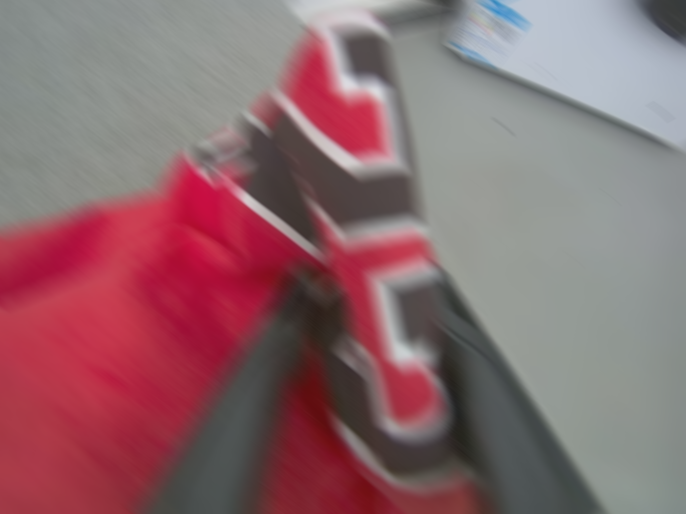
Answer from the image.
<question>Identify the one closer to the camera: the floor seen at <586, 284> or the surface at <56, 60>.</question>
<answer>The surface at <56, 60>.</answer>
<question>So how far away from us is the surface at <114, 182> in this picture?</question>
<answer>13.4 centimeters.</answer>
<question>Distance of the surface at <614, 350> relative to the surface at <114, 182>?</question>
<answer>61.5 centimeters.</answer>
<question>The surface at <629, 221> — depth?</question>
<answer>55.4 centimeters.</answer>
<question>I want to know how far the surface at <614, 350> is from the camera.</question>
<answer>47.8 centimeters.</answer>
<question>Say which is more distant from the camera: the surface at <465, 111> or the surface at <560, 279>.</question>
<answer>The surface at <465, 111>.</answer>
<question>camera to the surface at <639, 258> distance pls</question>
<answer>53.5 centimeters.</answer>
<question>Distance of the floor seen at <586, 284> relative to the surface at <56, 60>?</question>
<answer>62.2 centimeters.</answer>
